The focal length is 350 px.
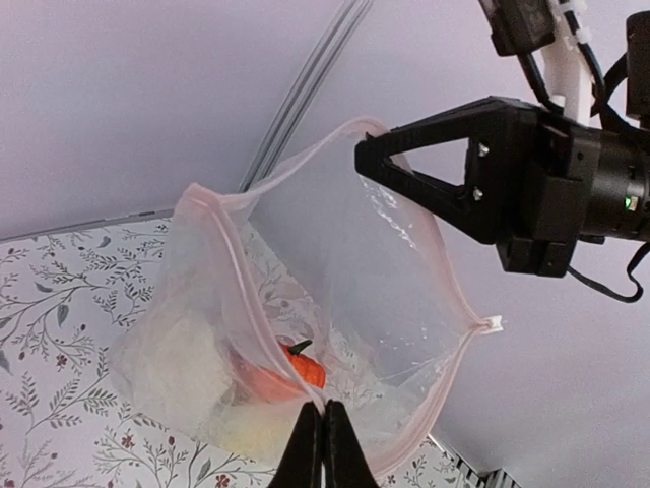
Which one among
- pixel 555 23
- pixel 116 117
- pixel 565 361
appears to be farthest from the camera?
pixel 565 361

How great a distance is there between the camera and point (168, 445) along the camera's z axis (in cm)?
29.2

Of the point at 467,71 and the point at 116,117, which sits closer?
the point at 116,117

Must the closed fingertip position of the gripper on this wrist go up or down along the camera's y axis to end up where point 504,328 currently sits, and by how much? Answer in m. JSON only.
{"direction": "down", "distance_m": 0.081}

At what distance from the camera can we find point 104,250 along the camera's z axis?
418mm

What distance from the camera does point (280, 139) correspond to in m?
0.616

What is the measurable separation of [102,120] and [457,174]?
485 mm

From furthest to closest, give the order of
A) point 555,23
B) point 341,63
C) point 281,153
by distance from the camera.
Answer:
point 281,153 > point 341,63 > point 555,23

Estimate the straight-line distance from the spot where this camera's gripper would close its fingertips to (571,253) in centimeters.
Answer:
11.3

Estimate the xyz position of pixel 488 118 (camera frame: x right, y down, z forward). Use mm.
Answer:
(71, -52, 131)

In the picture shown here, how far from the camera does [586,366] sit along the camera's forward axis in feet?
1.267

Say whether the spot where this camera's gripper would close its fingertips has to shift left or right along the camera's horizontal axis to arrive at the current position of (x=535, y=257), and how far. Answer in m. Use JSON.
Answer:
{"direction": "right", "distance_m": 0.088}

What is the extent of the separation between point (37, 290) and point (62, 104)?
0.222 m

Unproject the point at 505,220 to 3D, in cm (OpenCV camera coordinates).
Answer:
(8.3, -0.9, 14.1)

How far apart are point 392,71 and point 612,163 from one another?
43.4cm

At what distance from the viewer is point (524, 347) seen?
0.441 meters

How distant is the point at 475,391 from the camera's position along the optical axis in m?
0.495

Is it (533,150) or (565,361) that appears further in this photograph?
(565,361)

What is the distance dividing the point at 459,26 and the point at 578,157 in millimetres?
431

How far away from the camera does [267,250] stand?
0.611m

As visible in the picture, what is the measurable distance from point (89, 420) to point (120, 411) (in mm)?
36

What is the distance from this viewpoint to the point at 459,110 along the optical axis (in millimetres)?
154

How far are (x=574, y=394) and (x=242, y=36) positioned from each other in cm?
72.1

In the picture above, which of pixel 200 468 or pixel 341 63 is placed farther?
pixel 341 63

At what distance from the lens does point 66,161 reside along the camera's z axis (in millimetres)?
356

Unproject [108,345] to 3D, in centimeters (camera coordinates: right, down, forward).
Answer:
(-24.5, 12.1, 33.3)

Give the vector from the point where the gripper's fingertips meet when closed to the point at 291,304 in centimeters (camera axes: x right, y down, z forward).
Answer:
(-4.8, 5.2, 45.1)
